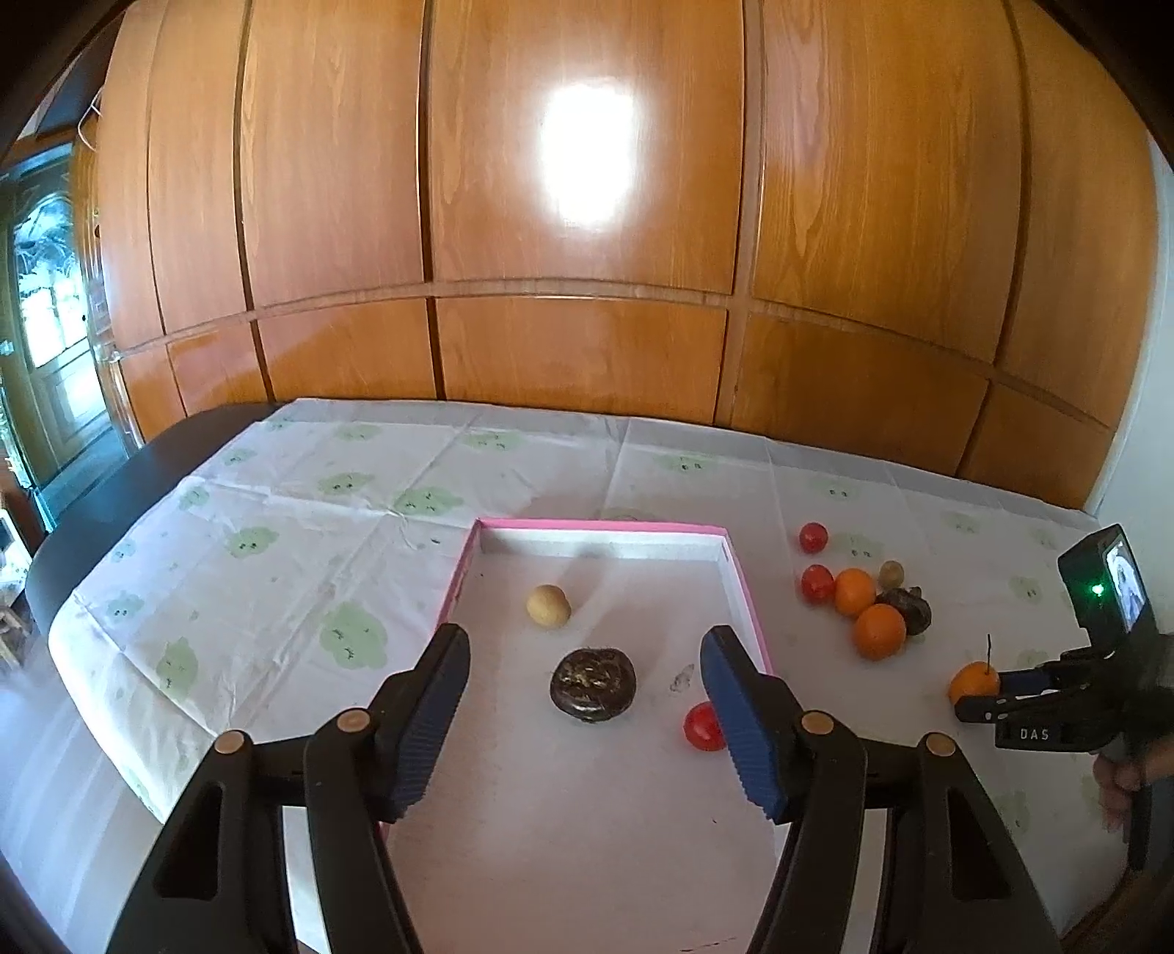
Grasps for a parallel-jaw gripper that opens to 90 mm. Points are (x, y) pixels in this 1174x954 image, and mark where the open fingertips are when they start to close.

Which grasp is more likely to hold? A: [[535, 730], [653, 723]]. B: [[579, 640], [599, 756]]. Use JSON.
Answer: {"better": "B", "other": "slips"}

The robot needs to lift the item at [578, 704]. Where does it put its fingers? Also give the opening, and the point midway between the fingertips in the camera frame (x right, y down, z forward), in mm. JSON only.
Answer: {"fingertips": [[533, 691], [652, 695]], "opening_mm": 67, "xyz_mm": [5, 101, 236]}

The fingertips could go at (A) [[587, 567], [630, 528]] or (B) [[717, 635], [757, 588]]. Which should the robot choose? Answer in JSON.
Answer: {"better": "A", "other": "slips"}

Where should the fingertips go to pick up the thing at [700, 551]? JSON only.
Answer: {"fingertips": [[699, 595], [765, 596]]}

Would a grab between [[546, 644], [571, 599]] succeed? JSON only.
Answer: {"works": true}

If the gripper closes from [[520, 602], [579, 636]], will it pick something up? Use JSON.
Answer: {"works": true}

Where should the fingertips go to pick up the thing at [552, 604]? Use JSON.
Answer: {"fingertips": [[513, 621], [588, 616]]}

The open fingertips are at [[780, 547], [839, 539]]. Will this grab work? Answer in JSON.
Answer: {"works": true}

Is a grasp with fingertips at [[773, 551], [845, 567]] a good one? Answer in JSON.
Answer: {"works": false, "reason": "misses"}

